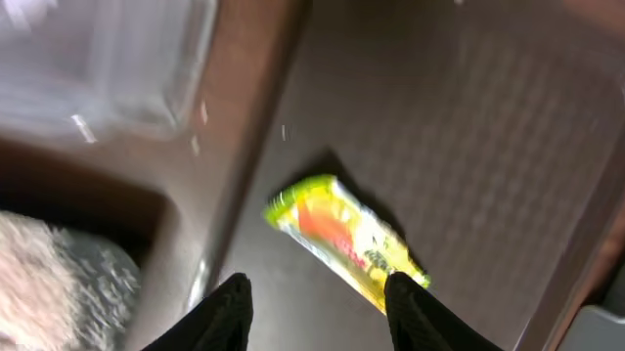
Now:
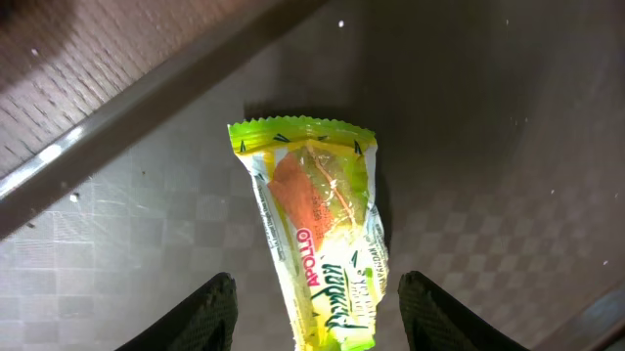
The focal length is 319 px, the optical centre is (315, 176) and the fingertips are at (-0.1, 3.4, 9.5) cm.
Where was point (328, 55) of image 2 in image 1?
[286, 152]
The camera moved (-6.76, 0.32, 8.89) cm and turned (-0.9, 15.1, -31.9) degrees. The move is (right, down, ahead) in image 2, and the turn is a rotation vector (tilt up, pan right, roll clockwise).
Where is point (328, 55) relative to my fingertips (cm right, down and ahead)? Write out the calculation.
Match in image 1: (286, 152)
Lens distortion: small
With the camera's turn undone = (286, 152) rotated by (0.9, -15.1, 31.9) degrees = (222, 110)
Shift in x = 222 - 328 = -106 px
Pixels from centre = 222 - 315 = -93 px
Depth = (focal length × move right - pixels from centre × move ahead) / shift = (319 × (-6.76) - (-93) × 8.89) / (-106) = (-2156.44 - (-826.77)) / (-106) = -1329.67 / (-106) = 12.5 cm
Right of the camera = (x - centre x) × depth / focal length = (328 - 315) × 12.5 / 319 = 0.5 cm
Down from the camera = (y - centre y) × depth / focal length = (55 - 176) × 12.5 / 319 = -4.7 cm
Offset = (right, down, depth) - fingertips = (0.5, -4.7, 12.5) - (-0.1, 3.4, 9.5) = (0.6, -8.1, 3.0) cm
Would the fingertips close on that exact spot? no
